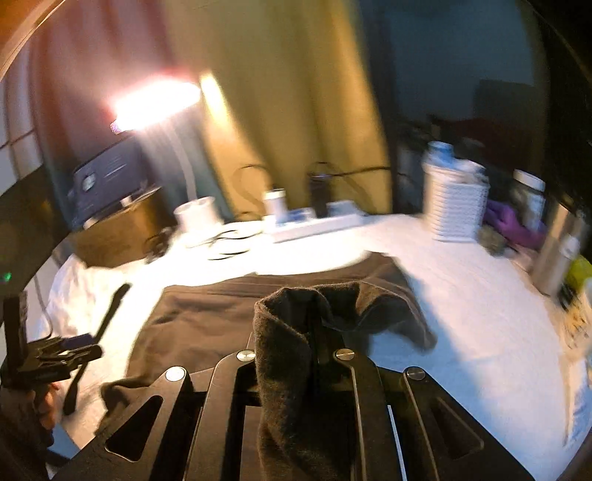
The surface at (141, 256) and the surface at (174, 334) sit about 30.2 cm from each other.
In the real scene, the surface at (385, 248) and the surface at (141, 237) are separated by 51.6 cm, point to point.
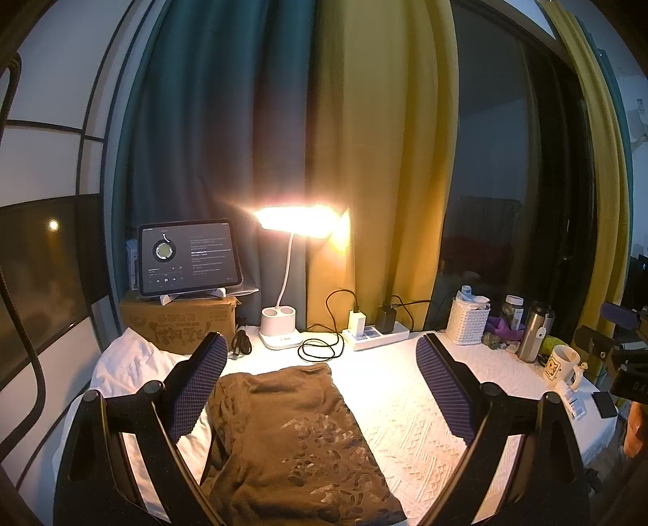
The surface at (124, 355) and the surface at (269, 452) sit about 31.0 cm from each other.
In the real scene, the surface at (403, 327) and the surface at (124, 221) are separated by 79.9 cm, point to point.
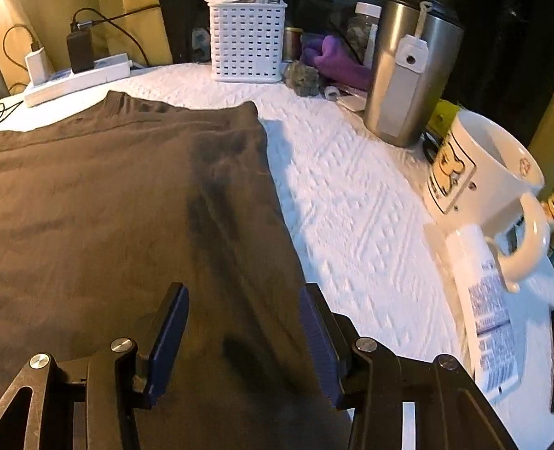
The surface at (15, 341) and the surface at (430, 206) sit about 32.7 cm from each other.
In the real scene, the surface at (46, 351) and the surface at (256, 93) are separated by 34.5 cm, point to point.
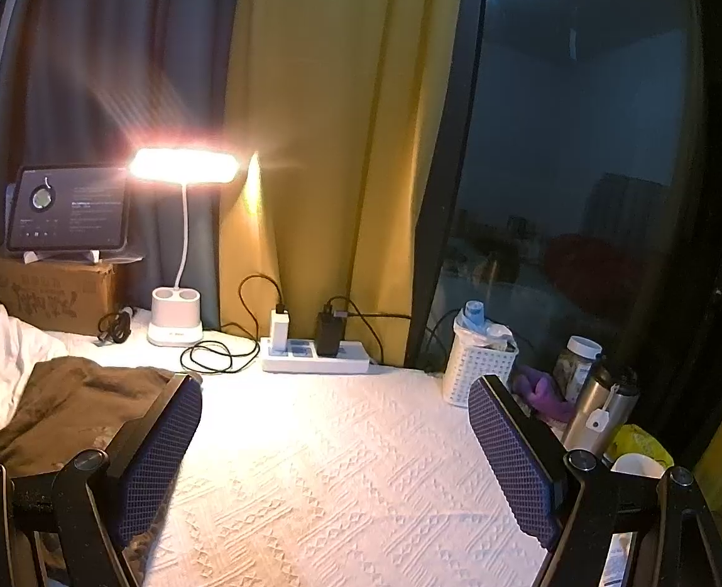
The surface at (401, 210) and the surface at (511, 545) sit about 47.8 cm from each other.
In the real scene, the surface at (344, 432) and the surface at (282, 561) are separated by 22.6 cm, point to point.
